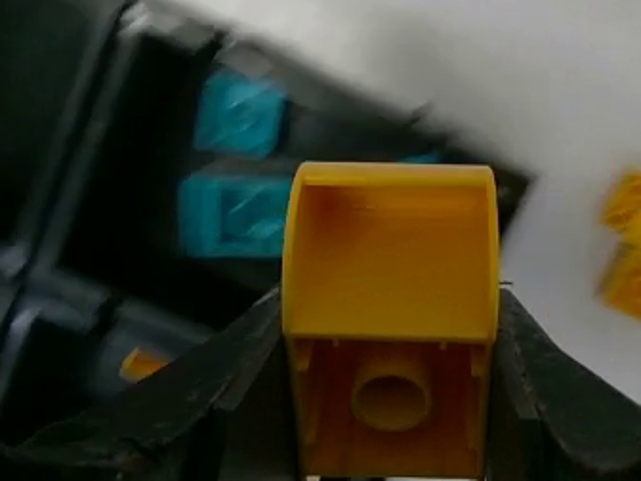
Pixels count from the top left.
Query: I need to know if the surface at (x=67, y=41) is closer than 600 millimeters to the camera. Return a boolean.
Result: True
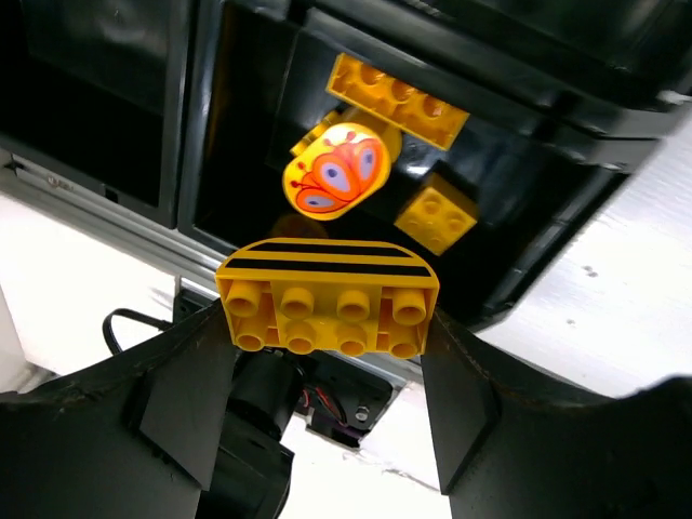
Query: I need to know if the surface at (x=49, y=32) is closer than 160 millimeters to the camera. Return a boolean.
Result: False
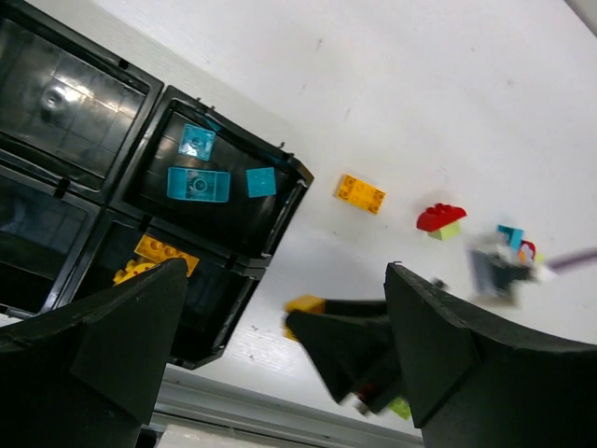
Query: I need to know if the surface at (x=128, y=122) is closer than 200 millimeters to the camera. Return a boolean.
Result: False
